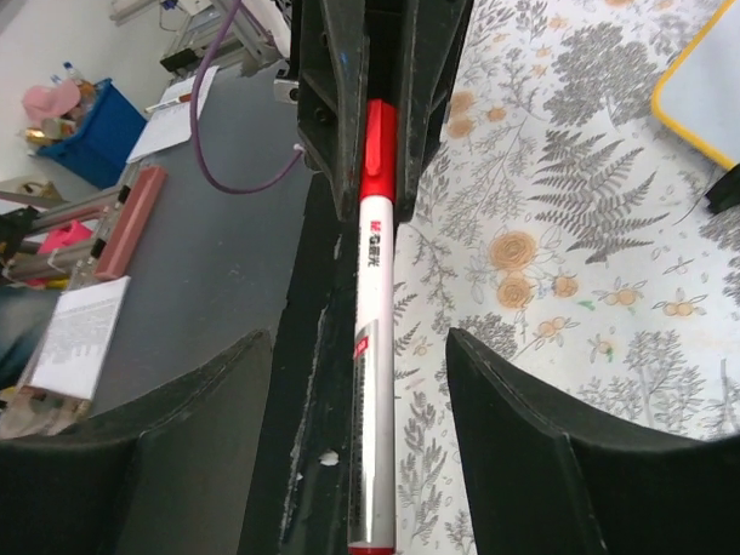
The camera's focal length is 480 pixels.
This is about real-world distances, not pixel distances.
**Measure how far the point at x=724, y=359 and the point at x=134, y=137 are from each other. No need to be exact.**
I get 249cm.

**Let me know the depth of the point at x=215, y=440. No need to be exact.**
That's 9cm.

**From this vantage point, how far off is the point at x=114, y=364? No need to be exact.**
60cm.

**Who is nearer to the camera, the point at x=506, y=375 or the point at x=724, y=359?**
The point at x=506, y=375 is in front.

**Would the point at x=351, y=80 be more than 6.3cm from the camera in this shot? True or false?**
True.

